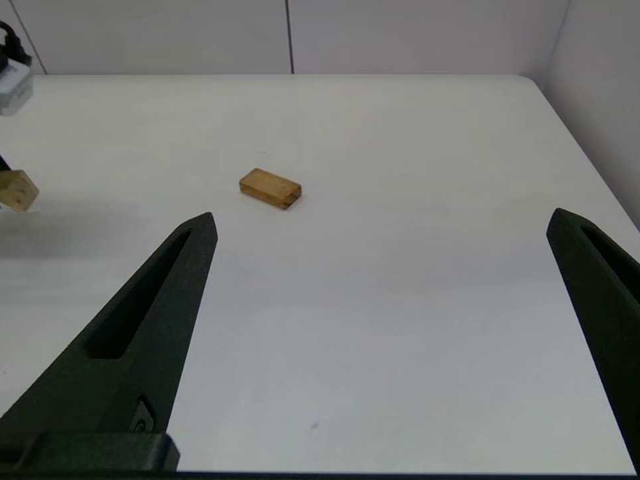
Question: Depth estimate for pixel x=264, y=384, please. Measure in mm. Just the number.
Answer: 296

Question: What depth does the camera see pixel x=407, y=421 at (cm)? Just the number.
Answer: 27.2

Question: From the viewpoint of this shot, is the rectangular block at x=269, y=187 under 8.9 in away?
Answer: No

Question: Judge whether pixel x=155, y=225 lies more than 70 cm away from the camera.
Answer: No

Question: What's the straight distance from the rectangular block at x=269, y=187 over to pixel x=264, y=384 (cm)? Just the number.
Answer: 20.9

